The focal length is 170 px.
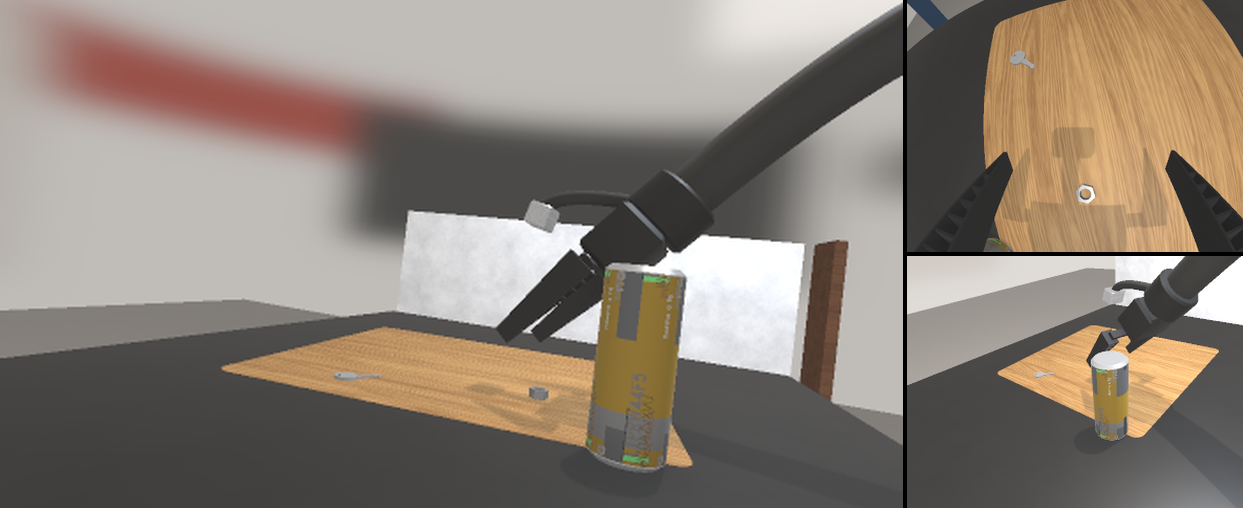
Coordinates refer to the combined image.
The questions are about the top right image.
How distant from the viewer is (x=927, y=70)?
0.855 ft

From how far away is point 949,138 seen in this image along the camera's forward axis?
201mm

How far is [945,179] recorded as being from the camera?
0.616 feet

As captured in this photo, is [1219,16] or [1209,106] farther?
[1219,16]

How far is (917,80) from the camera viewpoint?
0.870 ft

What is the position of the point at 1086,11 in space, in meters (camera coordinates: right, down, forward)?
(0.014, -0.168, 0.209)

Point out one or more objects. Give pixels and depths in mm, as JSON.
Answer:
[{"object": "key", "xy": [1021, 59], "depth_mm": 202}, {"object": "nut", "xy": [1083, 198], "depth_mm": 146}]

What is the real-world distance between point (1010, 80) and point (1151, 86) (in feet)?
0.56

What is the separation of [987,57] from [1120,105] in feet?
0.69

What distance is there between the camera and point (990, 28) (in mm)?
241

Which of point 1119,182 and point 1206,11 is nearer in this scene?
point 1119,182

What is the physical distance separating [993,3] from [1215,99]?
17.07 inches

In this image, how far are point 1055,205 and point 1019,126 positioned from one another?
0.09 m

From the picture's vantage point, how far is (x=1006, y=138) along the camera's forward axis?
0.18 meters

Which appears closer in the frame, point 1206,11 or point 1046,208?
point 1046,208

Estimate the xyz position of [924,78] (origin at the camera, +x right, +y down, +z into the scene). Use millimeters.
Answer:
(-336, -98, 257)

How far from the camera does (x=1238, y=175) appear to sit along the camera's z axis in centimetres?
12.2

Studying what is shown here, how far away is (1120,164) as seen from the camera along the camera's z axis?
154mm
